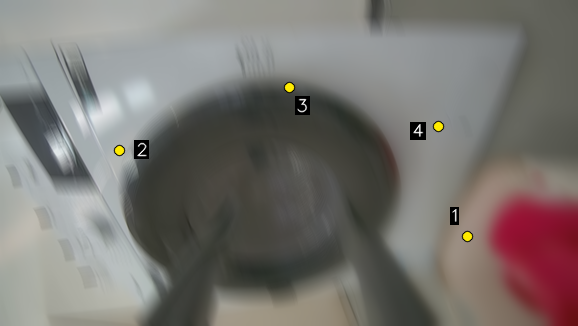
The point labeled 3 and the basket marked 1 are 335 mm apart.
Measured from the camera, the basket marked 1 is 328 mm away.
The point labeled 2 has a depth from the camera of 290 mm.
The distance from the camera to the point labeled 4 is 339 mm.
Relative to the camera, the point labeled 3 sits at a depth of 253 mm.
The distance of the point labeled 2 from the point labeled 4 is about 454 mm.
